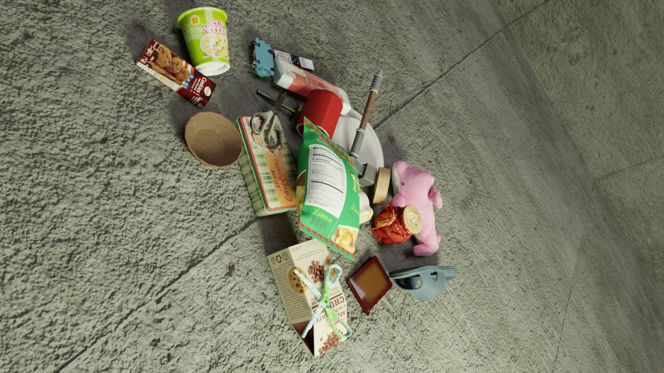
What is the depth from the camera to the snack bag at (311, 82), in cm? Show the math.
Edge pixels: (274, 69), (351, 106)
Physical size across the view ≈ 20.7 cm
Size in the image = sqrt((351 - 274)^2 + (106 - 69)^2) = 85 px
Focal length ≈ 480 px
Distance from the camera = focal length * physical size / size in the image = 480 * 20.7 / 85 = 116.9 cm
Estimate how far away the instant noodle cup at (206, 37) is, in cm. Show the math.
Edge pixels: (206, 6), (206, 76)
Physical size across the view ≈ 13.8 cm
Size in the image = 76 - 6 = 70 px
Distance from the camera = focal length * physical size / size in the image = 480 * 13.8 / 70 = 94.6 cm
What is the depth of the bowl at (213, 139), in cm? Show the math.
Edge pixels: (184, 138), (241, 138)
Physical size across the view ≈ 10.8 cm
Size in the image = 241 - 184 = 57 px
Distance from the camera = focal length * physical size / size in the image = 480 * 10.8 / 57 = 90.9 cm
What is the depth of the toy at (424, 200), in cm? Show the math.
Edge pixels: (417, 167), (415, 255)
Physical size across the view ≈ 23.0 cm
Size in the image = sqrt((417 - 415)^2 + (255 - 167)^2) = 88 px
Distance from the camera = focal length * physical size / size in the image = 480 * 23.0 / 88 = 125.5 cm
